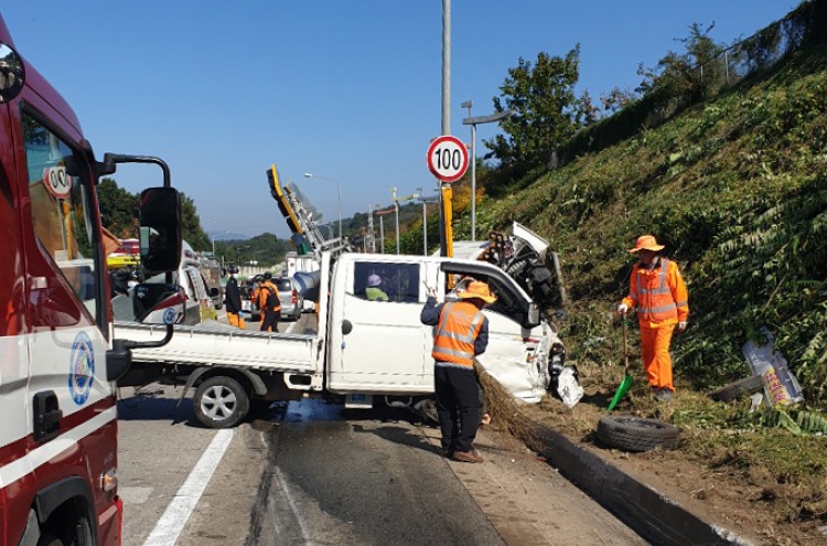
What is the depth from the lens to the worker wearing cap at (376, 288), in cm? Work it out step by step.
Edges: (372, 273), (384, 301)
Actual span across the line of sight ≈ 33.7 cm
Apparent span = sqrt((384 - 372)^2 + (301 - 273)^2) = 30 px
Focal length ≈ 770 px
Depth = focal length * actual span / apparent span = 770 * 33.7 / 30 = 865.0 cm
